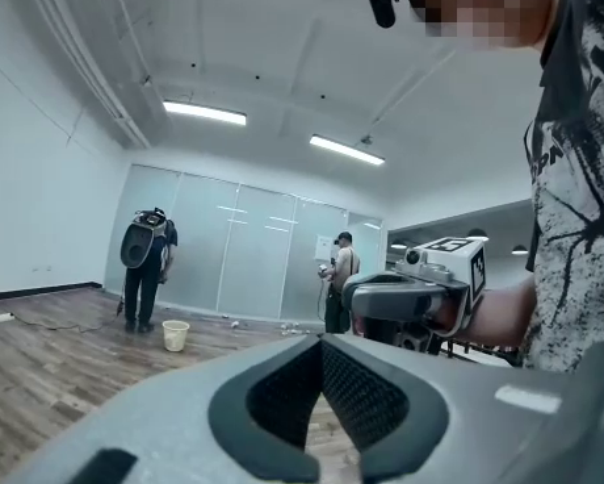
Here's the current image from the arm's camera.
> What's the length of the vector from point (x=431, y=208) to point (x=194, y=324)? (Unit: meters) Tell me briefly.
4.3 m
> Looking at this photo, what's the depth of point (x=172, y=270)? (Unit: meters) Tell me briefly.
The camera is 3.2 m from point (x=172, y=270).
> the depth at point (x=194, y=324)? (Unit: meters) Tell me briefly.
Estimated at 2.6 m.
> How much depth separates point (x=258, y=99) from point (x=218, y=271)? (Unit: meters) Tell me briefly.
Close to 0.6 m.
